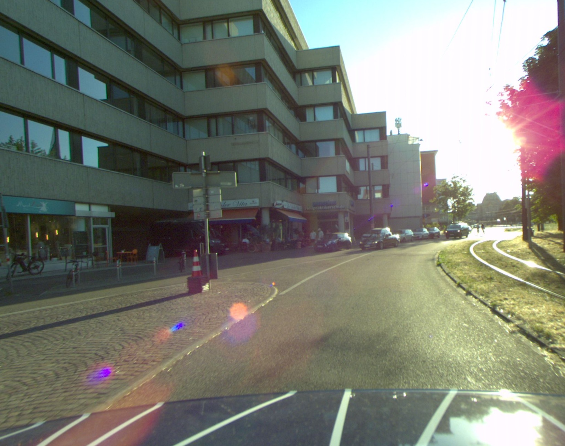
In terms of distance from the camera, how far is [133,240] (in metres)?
29.7

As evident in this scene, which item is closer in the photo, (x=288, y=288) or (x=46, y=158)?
(x=288, y=288)

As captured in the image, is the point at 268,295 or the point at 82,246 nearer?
the point at 268,295

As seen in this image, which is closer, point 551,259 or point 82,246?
point 551,259

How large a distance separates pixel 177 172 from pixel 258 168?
309 inches

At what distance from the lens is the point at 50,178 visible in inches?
702

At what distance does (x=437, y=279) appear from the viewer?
9.00 m

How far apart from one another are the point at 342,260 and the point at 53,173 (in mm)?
14825

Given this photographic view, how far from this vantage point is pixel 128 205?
72.3ft

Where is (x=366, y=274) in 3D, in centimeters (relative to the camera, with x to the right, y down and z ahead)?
(322, 191, 1121)

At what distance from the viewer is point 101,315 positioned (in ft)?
26.2

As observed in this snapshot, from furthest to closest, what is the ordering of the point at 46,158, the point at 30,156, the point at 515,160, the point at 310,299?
the point at 515,160, the point at 46,158, the point at 30,156, the point at 310,299

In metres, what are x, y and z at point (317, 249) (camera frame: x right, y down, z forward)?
(2.97, 2.08, 24.38)

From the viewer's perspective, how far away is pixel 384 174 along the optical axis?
40.4m

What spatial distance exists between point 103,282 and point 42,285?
1.99 m

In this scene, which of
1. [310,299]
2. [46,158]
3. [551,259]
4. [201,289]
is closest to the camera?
[310,299]

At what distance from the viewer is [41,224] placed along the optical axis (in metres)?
22.2

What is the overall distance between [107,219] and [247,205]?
898 centimetres

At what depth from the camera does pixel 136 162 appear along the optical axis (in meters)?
28.9

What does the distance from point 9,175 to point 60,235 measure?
20.4 ft

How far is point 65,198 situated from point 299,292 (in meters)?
15.0

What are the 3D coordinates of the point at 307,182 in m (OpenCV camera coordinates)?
(3.17, -4.46, 35.00)

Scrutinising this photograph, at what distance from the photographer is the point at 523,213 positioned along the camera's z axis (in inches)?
796
